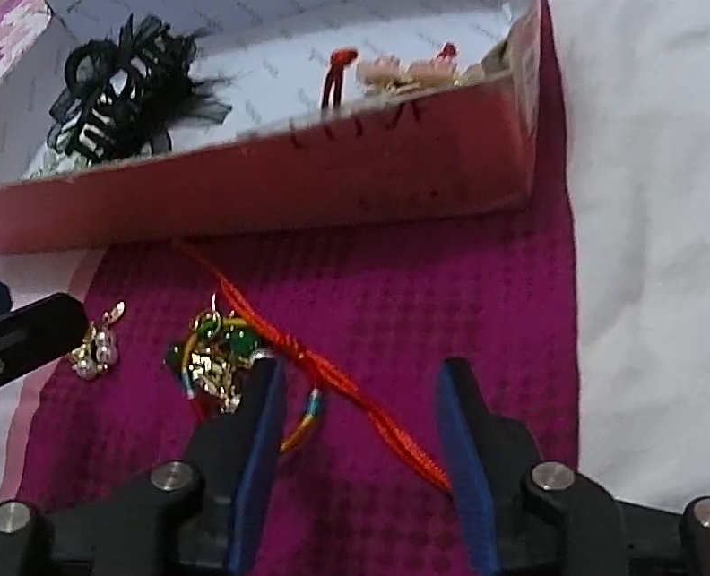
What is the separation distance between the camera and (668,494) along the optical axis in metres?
0.10

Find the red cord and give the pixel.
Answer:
(393, 436)

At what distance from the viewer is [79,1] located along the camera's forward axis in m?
0.28

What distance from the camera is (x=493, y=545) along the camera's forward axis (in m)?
0.07

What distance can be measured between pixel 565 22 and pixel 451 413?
182 mm

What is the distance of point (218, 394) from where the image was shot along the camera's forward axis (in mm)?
150

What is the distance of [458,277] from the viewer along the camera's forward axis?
0.503 ft

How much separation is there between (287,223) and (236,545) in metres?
0.12

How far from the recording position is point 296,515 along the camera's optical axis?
129 mm

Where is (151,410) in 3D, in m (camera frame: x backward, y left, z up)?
(-0.159, 0.063, -0.039)

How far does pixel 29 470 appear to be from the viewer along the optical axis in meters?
0.16

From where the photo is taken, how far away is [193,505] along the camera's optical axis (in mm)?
76

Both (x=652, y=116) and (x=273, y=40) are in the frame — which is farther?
(x=273, y=40)

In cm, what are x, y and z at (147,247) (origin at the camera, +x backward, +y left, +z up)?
(-20.3, 8.0, 1.5)

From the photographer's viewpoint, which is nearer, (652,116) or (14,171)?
(652,116)

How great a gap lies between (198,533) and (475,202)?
12.4cm

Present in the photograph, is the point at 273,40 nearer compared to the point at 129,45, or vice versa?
the point at 129,45

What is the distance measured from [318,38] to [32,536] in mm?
250
